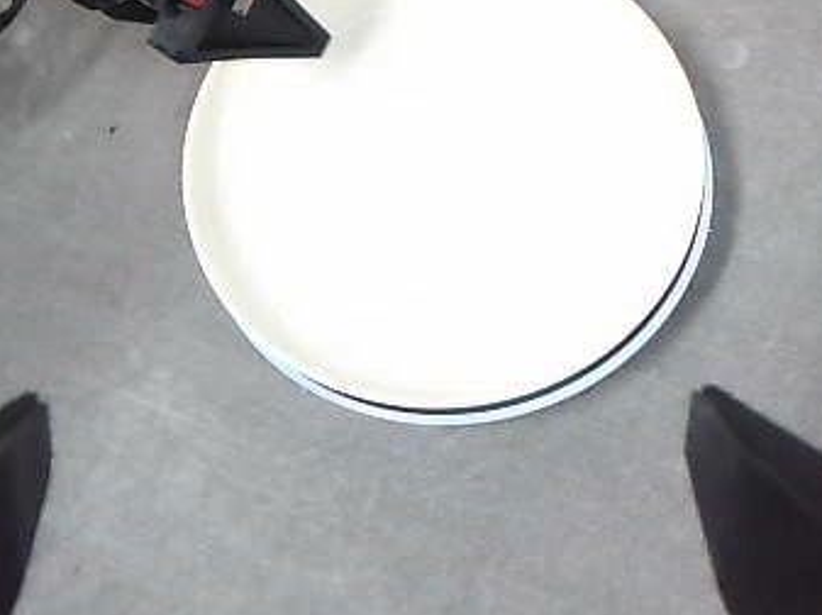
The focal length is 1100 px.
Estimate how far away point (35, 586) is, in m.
0.405
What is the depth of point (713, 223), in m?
0.431
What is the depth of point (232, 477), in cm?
41.3
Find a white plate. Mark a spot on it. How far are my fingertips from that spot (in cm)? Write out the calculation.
Where the fingertips would meet: pixel (377, 426), depth ≈ 12.3 cm
White plate: pixel (450, 215), depth ≈ 44.8 cm
Ahead = object depth - fingertip depth = 44.8 - 12.3 = 32.5 cm
Right of the fingertips ≈ 3.2 cm
Down from the fingertips ≈ -0.8 cm
Straight-line distance = √(ahead² + right² + down²) = √(32.5² + 3.2² + (-0.8)²) = 32.7 cm
